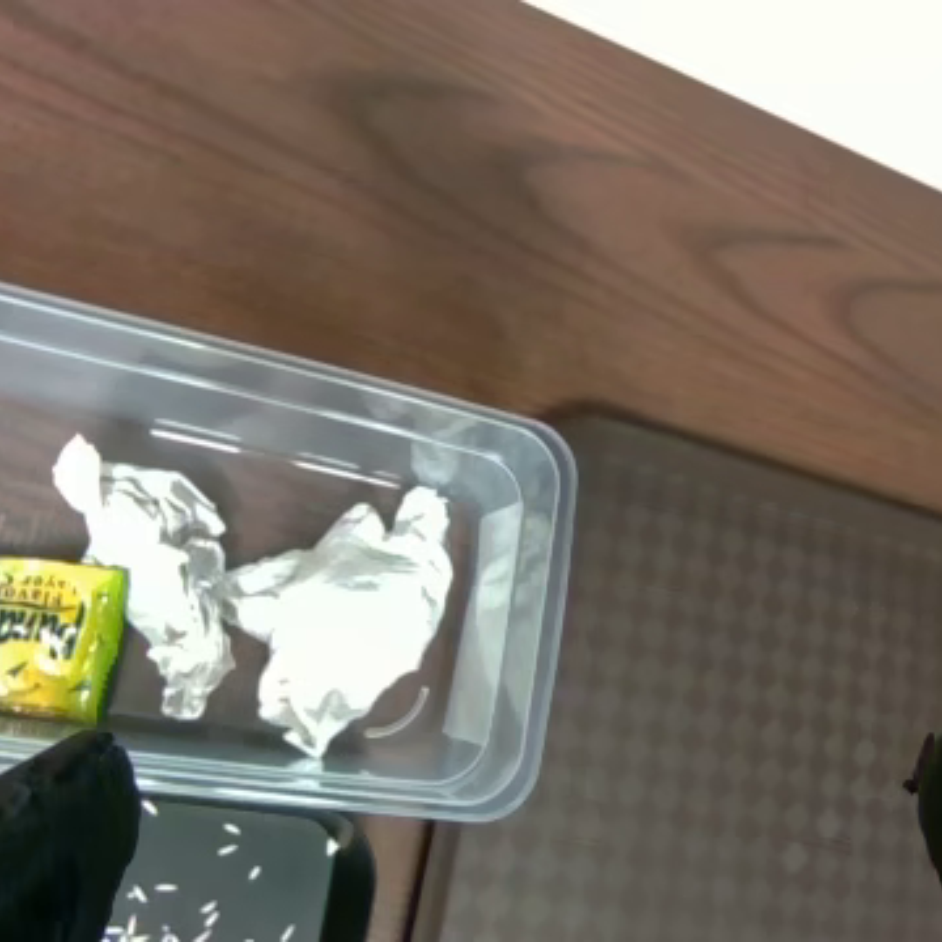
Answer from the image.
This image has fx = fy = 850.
Please report the distance between the fingertips and the wrapper at pixel [3, 631]. Report lengths in meters. Leave out the unit.
Answer: 0.280
